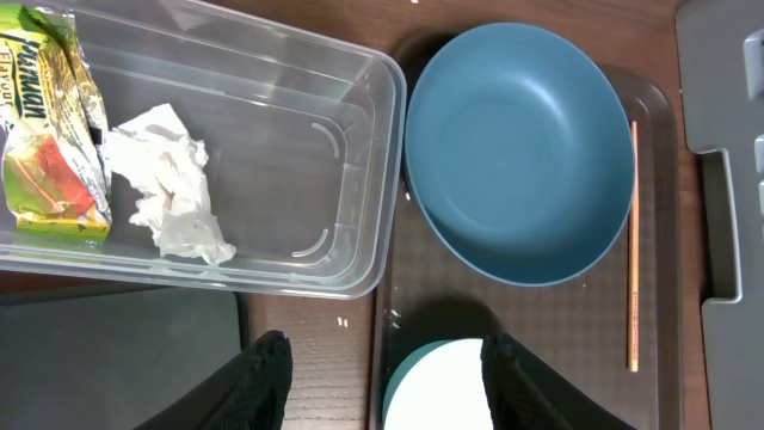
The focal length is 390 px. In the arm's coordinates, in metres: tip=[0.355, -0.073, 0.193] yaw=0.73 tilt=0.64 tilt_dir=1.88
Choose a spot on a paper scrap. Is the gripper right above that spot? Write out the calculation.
Paper scrap: pixel (167, 179)
Going straight down, the gripper lands at: (304, 293)
Gap right in the image ≈ -0.087 m
Gap up in the image ≈ 0.070 m
Image right, in the arm's axes = (cos(yaw), sin(yaw)) = (cos(0.73), sin(0.73)) = (0.745, 0.667)
Image up, in the arm's axes = (-sin(yaw), cos(yaw)) = (-0.667, 0.745)
Move = gap right × image right + gap up × image up = -0.087 × (0.745, 0.667) + 0.070 × (-0.667, 0.745) = (-0.112, -0.006) m
New position = tip + move = (0.355, -0.073) + (-0.112, -0.006) = (0.243, -0.079) m
Distance to move = √((-0.112)² + (-0.006)²) = 0.112 m
Lined up (within 0.02 m)? 0.112 ≥ 0.02, so no
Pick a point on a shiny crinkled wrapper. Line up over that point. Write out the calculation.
Shiny crinkled wrapper: pixel (41, 131)
Going straight down, the gripper lands at: (304, 293)
Gap right in the image ≈ -0.144 m
Gap up in the image ≈ 0.087 m
Image right, in the arm's axes = (cos(yaw), sin(yaw)) = (cos(0.73), sin(0.73)) = (0.745, 0.667)
Image up, in the arm's axes = (-sin(yaw), cos(yaw)) = (-0.667, 0.745)
Move = gap right × image right + gap up × image up = -0.144 × (0.745, 0.667) + 0.087 × (-0.667, 0.745) = (-0.165, -0.031) m
New position = tip + move = (0.355, -0.073) + (-0.165, -0.031) = (0.190, -0.104) m
Distance to move = √((-0.165)² + (-0.031)²) = 0.168 m
Lined up before moving (within 0.02 m)? 0.168 ≥ 0.02, so no
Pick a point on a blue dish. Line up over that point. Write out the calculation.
Blue dish: pixel (518, 149)
Going straight down, the gripper lands at: (304, 293)
Gap right in the image ≈ 0.182 m
Gap up in the image ≈ 0.122 m
Image right, in the arm's axes = (cos(yaw), sin(yaw)) = (cos(0.73), sin(0.73)) = (0.745, 0.667)
Image up, in the arm's axes = (-sin(yaw), cos(yaw)) = (-0.667, 0.745)
Move = gap right × image right + gap up × image up = 0.182 × (0.745, 0.667) + 0.122 × (-0.667, 0.745) = (0.054, 0.212) m
New position = tip + move = (0.355, -0.073) + (0.054, 0.212) = (0.409, 0.139) m
Distance to move = √(0.054² + 0.212²) = 0.219 m
Lined up before moving (within 0.02 m)? 0.219 ≥ 0.02, so no
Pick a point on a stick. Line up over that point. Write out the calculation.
Stick: pixel (634, 239)
Going straight down, the gripper lands at: (304, 293)
Gap right in the image ≈ 0.312 m
Gap up in the image ≈ 0.047 m
Image right, in the arm's axes = (cos(yaw), sin(yaw)) = (cos(0.73), sin(0.73)) = (0.745, 0.667)
Image up, in the arm's axes = (-sin(yaw), cos(yaw)) = (-0.667, 0.745)
Move = gap right × image right + gap up × image up = 0.312 × (0.745, 0.667) + 0.047 × (-0.667, 0.745) = (0.201, 0.243) m
New position = tip + move = (0.355, -0.073) + (0.201, 0.243) = (0.556, 0.170) m
Distance to move = √(0.201² + 0.243²) = 0.315 m
Lined up before moving (within 0.02 m)? 0.315 ≥ 0.02, so no
